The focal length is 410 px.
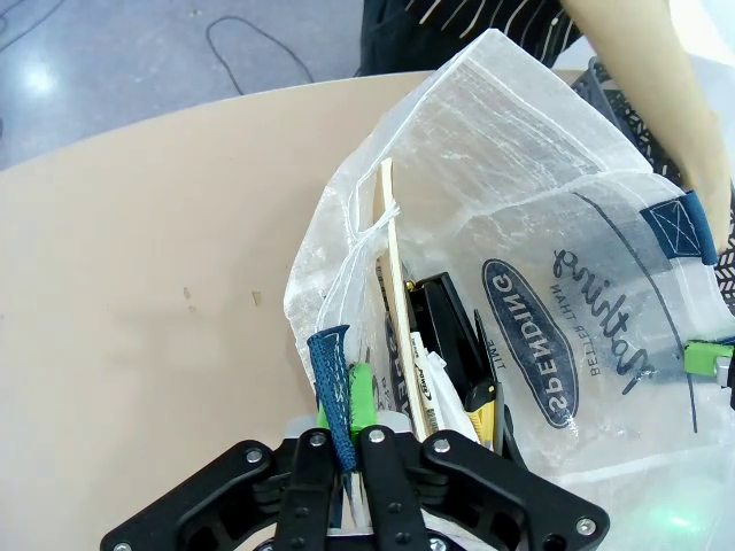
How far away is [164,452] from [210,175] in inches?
9.52

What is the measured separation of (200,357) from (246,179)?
15.8cm

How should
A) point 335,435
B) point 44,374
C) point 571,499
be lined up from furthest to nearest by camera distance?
point 44,374 > point 335,435 > point 571,499

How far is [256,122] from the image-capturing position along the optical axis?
352 mm

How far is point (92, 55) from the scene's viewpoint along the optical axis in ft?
3.749

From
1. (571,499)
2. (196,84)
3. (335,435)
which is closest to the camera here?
(571,499)

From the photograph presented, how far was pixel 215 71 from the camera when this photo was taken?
1248 mm

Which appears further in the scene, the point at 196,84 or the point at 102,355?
the point at 196,84

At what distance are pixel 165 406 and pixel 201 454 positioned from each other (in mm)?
49

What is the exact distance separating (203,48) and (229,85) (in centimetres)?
21.7

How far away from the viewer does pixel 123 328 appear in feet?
0.992

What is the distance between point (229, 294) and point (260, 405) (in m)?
0.095

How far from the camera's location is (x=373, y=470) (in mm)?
97

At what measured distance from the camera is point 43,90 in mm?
1084

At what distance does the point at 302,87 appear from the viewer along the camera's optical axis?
0.367 metres

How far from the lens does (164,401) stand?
11.95 inches

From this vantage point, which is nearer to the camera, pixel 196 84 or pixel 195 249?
pixel 195 249

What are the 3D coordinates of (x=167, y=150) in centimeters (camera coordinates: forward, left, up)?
(32.8, 18.9, 13.2)

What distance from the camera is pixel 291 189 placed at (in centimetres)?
35.2

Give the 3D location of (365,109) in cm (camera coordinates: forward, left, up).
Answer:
(37.9, 1.0, 18.4)

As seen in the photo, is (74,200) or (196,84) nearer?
(74,200)

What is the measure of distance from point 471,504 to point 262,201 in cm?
30.9

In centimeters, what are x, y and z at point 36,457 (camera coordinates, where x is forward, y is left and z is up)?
(26.1, 30.3, -14.3)
